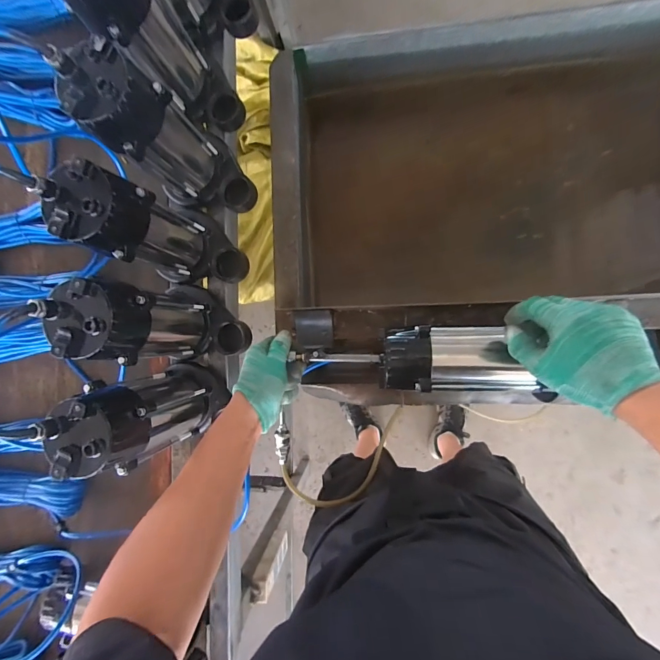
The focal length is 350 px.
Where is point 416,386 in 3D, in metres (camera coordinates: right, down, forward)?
(0.112, 0.073, 0.460)

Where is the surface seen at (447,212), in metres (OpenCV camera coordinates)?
(0.254, -0.255, 0.772)

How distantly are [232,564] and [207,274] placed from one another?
0.491 meters

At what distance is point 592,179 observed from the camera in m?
0.657

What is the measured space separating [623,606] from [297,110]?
5.803 feet

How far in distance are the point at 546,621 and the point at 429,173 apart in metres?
0.743

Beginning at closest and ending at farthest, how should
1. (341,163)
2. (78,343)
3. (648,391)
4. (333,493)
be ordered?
(648,391), (78,343), (333,493), (341,163)

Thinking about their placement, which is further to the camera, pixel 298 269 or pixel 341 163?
pixel 341 163

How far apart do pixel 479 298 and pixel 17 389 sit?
0.918 m

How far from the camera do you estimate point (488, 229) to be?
2.451 feet

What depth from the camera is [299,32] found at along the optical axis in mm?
1344

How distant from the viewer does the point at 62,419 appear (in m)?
0.364

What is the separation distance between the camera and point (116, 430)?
14.37 inches

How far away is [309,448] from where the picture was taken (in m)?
1.349

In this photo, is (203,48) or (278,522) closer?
(203,48)

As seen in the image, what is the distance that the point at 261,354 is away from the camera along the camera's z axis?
469 mm

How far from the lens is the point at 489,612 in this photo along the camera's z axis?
0.253 metres

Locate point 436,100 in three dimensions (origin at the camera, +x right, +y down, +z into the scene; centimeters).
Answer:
(20.6, -44.7, 69.7)

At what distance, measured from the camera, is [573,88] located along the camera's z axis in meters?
0.681

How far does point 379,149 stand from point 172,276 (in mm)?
507

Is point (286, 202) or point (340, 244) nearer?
point (286, 202)

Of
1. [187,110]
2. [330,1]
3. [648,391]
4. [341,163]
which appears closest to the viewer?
[648,391]

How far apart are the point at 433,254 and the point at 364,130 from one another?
300mm
